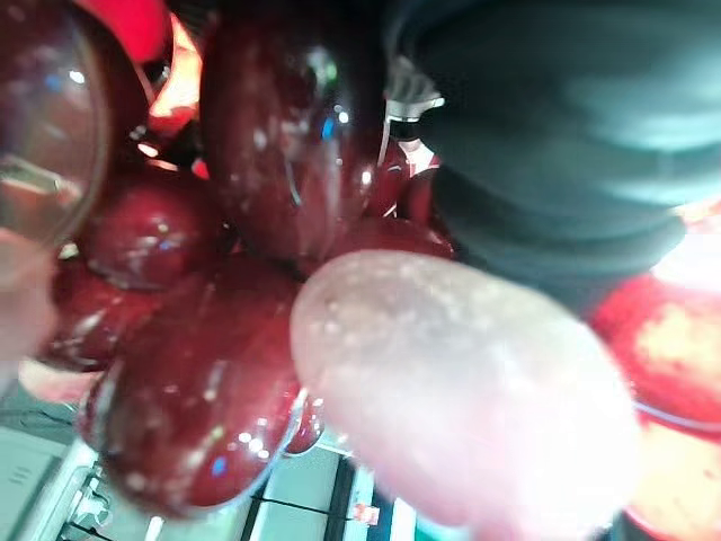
How far is pixel (288,316) from me, looking through this camera? Use a full sentence.
From the lens, pixel (288,316) is about 62 mm away.
Using depth, how far is pixel (696,68) from pixel (297,301)? Use a full sentence.
The actual distance between pixel (696,68) and pixel (297,301) is close to 62 mm.
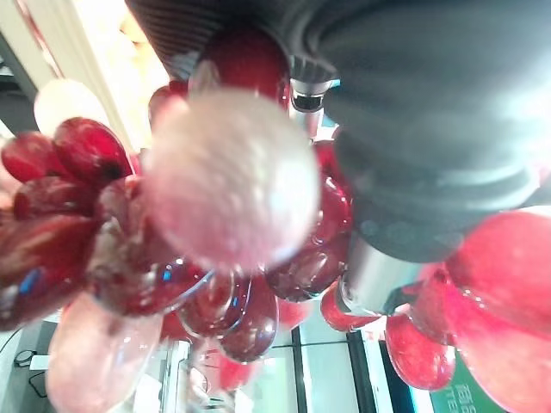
How far is pixel (128,284) from me, looking through this camera? Use a full sentence.
From the lens, pixel (128,284) is about 60 mm away.
Using depth, how far is pixel (49,31) from pixel (433,58)? Use a full sentence.
The actual distance between pixel (49,31) and pixel (433,58) is close to 331 mm.
